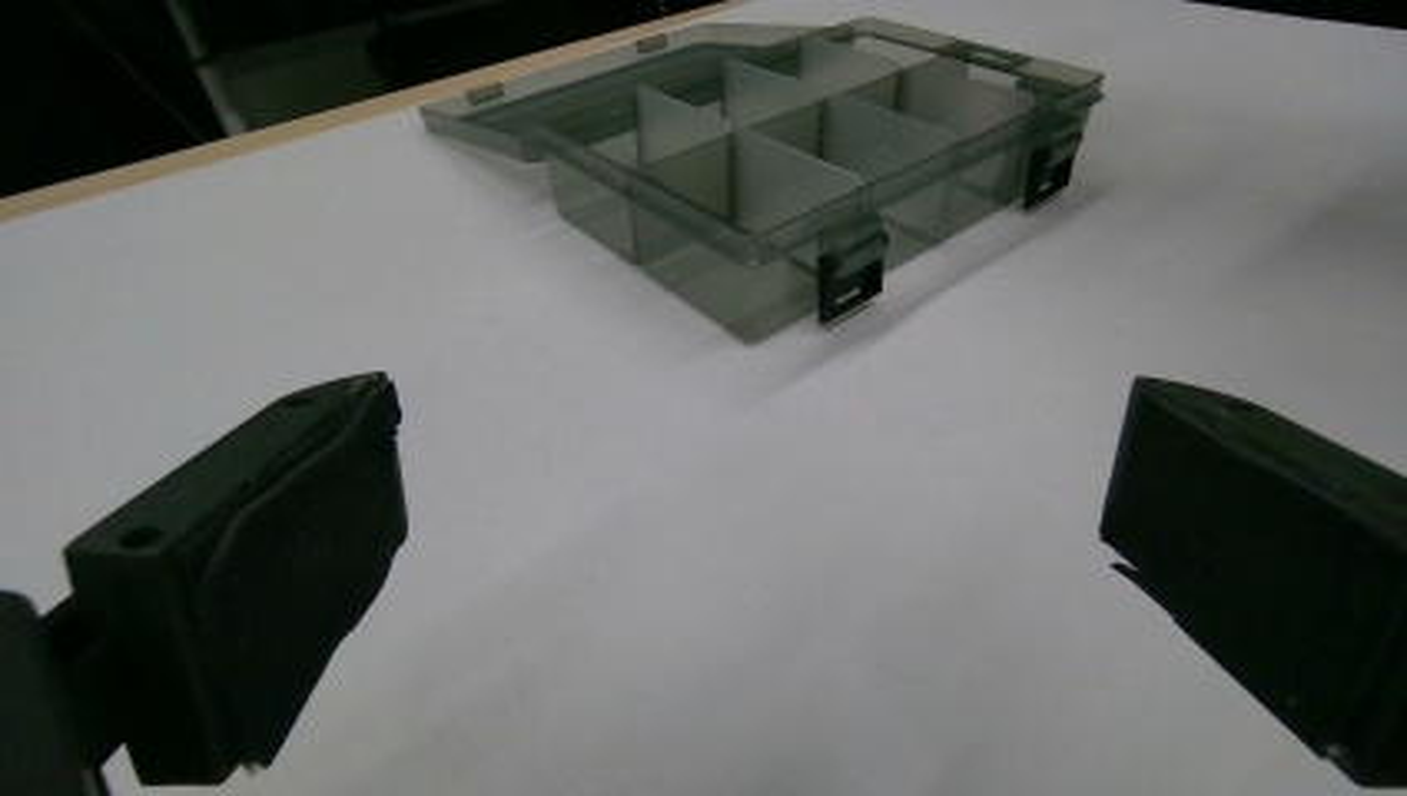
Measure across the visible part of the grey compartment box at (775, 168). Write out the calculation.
Actual span ≈ 21.4 cm
Opposite edges: (576, 223), (1098, 81)
Apparent span = √((1098 - 576)² + (223 - 81)²) = 541 px
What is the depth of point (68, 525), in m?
0.192
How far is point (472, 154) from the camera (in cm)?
36.3
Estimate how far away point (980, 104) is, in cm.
28.9
